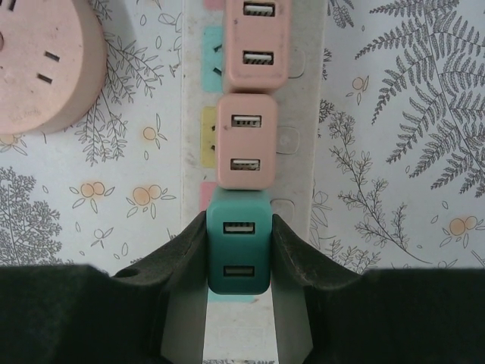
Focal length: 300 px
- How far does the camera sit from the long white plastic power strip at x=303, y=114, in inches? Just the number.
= 6.2
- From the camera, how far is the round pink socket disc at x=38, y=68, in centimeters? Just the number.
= 16.1
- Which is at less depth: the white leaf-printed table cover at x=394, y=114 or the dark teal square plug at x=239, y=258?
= dark teal square plug
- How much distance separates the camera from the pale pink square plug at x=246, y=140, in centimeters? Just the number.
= 11.9
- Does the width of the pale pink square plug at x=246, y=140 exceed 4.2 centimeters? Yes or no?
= No
